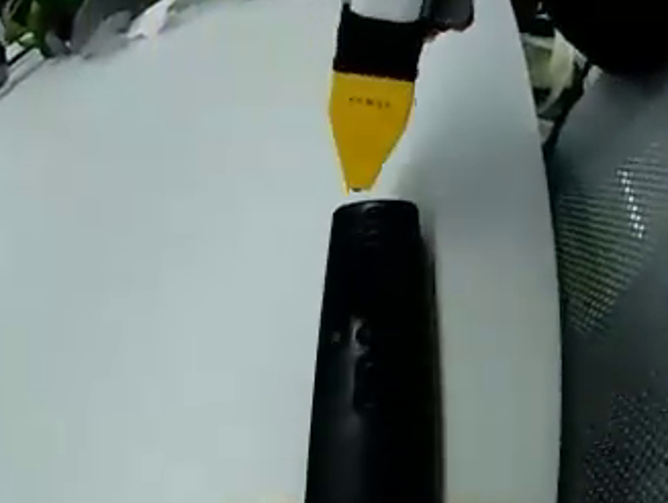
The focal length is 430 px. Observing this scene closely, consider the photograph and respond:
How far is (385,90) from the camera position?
0.124 m

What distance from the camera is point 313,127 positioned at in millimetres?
252

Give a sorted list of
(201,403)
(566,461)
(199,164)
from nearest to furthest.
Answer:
1. (566,461)
2. (201,403)
3. (199,164)

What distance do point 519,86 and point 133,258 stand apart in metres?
0.267

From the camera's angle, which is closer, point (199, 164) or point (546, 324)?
point (546, 324)

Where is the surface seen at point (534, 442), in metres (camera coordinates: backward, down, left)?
(-0.121, 0.062, -0.065)

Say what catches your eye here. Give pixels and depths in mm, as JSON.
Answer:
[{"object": "big white table", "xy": [66, 342], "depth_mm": 171}, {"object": "long black remote", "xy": [366, 385], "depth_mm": 113}]

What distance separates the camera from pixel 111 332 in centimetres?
17.2

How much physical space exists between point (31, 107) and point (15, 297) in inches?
12.48

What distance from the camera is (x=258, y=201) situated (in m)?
0.213

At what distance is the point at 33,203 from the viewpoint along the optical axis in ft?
0.822

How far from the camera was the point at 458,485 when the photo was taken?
11.6 centimetres

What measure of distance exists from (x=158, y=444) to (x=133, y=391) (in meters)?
0.026

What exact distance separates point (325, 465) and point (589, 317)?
0.111 m

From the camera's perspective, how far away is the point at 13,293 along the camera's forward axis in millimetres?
197

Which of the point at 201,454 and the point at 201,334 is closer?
the point at 201,454

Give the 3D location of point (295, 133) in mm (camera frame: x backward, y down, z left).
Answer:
(-249, -70, 24)

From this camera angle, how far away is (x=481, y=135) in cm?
23.1
